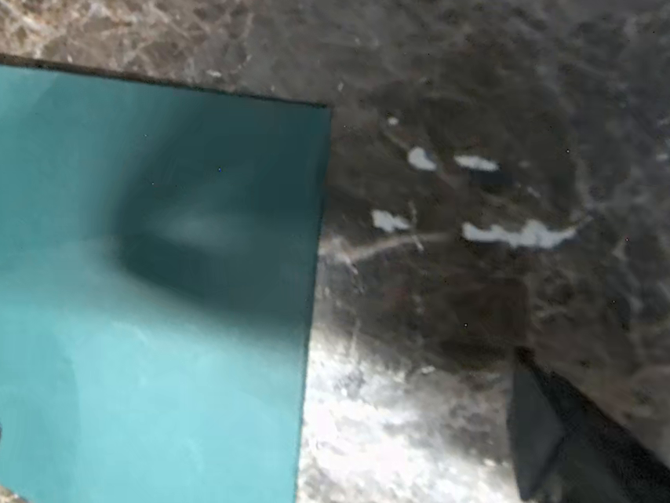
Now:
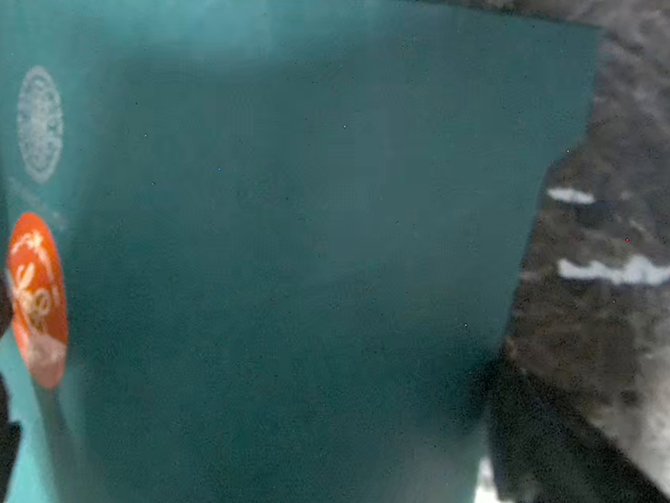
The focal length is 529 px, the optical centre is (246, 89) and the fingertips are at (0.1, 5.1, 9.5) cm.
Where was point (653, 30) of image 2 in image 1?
[555, 8]
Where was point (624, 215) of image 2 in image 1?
[523, 182]
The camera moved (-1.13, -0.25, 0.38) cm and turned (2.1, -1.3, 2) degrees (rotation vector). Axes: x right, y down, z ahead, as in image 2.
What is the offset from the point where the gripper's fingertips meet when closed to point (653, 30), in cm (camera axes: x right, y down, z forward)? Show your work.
Match in image 1: (555, 8)
Lens distortion: small
With the camera's turn undone = (555, 8) rotated by (-2.1, 1.3, -2) degrees = (567, 16)
Parallax in x = 567 - 653 = -86 px
Pixels from centre = 567 - 246 = 321 px
Depth = (focal length × move right - pixels from centre × move ahead) / parallax = (529 × (-1.13) - 321 × 0.38) / (-86) = (-597.77 - 121.98) / (-86) = -719.75 / (-86) = 8.4 cm
Right of the camera = (x - centre x) × depth / focal length = (653 - 246) × 8.4 / 529 = 6.5 cm
Down from the camera = (y - centre y) × depth / focal length = (30 - 89) × 8.4 / 529 = -0.9 cm
From the fingertips = (right, down, depth) - fingertips = (6.5, -0.9, 8.4) - (0.1, 5.1, 9.5) = (6.4, -6.0, -1.1) cm
Would closing now pinch that exact spot? no
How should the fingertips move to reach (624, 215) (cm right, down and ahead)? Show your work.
Match in image 1: (523, 182)
Lens distortion: small
With the camera's turn undone = (523, 182) rotated by (-2.1, 1.3, -2) degrees = (544, 193)
Parallax in x = 544 - 624 = -80 px
Pixels from centre = 544 - 246 = 298 px
Depth = (focal length × move right - pixels from centre × move ahead) / parallax = (529 × (-1.13) - 298 × 0.38) / (-80) = (-597.77 - 113.24) / (-80) = -711.01 / (-80) = 8.9 cm
Right of the camera = (x - centre x) × depth / focal length = (624 - 246) × 8.9 / 529 = 6.4 cm
Down from the camera = (y - centre y) × depth / focal length = (215 - 89) × 8.9 / 529 = 2.1 cm
From the fingertips = (right, down, depth) - fingertips = (6.4, 2.1, 8.9) - (0.1, 5.1, 9.5) = (6.3, -3.0, -0.6) cm
Would closing now pinch that exact spot? no
